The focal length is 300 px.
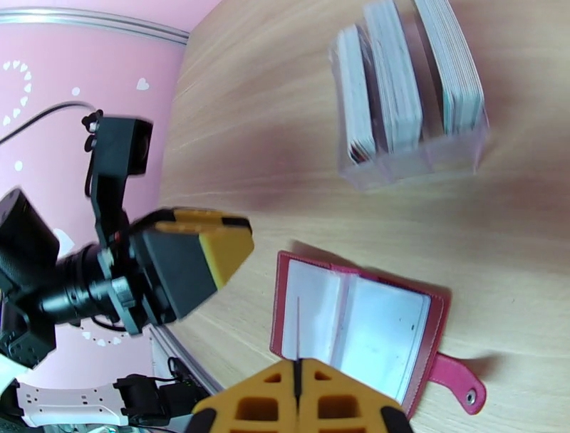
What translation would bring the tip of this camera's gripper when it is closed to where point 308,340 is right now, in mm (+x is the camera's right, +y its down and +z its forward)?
(9, 52, 158)

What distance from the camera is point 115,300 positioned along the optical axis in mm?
158

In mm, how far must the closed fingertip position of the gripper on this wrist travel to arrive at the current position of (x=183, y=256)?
106

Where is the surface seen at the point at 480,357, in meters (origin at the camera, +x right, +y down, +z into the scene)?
(0.116, 0.083, 0.145)

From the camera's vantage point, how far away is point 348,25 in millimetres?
234

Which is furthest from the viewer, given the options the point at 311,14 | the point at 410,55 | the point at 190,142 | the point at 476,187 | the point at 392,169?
the point at 190,142

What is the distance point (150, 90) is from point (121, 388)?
0.649m

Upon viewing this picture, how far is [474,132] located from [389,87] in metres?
0.047

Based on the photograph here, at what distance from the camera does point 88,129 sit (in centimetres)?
53.7

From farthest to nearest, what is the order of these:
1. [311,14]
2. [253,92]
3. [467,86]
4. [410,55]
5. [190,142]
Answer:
[190,142] → [253,92] → [311,14] → [410,55] → [467,86]

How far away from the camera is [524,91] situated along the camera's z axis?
126mm

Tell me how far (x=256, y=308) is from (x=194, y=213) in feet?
0.461

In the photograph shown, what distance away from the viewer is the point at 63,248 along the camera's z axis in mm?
529

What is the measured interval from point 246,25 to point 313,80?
0.225 meters

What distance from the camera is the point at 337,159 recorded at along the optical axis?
0.799ft

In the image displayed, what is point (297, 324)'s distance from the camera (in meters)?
0.259

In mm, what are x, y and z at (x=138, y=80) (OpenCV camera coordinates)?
(-384, -352, 593)

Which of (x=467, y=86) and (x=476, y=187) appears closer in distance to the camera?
(x=467, y=86)

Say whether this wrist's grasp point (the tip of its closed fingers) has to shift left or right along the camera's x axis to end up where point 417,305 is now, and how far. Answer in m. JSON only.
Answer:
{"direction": "right", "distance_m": 0.077}

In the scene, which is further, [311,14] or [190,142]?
[190,142]

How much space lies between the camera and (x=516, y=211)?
0.449 feet

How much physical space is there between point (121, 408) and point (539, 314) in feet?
1.635

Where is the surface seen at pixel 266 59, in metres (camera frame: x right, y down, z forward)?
(-0.036, -0.206, 0.332)

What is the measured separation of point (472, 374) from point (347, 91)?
0.614 feet

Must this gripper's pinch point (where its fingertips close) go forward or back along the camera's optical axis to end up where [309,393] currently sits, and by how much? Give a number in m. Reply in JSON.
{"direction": "back", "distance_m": 0.022}

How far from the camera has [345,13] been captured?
0.236m

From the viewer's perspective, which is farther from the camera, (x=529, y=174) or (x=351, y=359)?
(x=351, y=359)
